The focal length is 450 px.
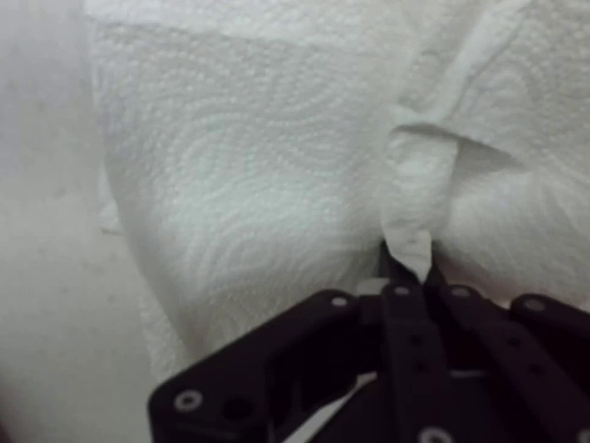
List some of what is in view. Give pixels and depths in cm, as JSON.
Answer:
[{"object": "narrow pleat", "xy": [418, 190], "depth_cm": 14.2}]

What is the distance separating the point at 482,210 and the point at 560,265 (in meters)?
0.032

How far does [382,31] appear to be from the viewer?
13.0cm

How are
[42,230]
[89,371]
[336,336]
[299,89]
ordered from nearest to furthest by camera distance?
[336,336]
[299,89]
[42,230]
[89,371]

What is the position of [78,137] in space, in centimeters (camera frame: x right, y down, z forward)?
(-7.8, -3.0, 16.8)

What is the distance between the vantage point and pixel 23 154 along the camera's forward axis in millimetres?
175

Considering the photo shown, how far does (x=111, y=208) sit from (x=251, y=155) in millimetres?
65

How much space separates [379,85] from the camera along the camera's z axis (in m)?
0.134

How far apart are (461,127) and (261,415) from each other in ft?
0.323

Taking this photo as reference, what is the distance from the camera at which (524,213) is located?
0.456 feet

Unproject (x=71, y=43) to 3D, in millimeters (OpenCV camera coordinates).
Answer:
(-72, -58, 153)

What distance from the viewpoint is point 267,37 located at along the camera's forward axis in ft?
0.438

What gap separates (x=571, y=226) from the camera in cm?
13.7

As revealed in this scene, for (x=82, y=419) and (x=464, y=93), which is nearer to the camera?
(x=464, y=93)

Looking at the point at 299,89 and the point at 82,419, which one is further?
the point at 82,419

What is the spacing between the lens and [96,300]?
0.204m

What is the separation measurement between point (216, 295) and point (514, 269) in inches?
4.13

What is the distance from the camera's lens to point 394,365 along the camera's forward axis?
0.088m
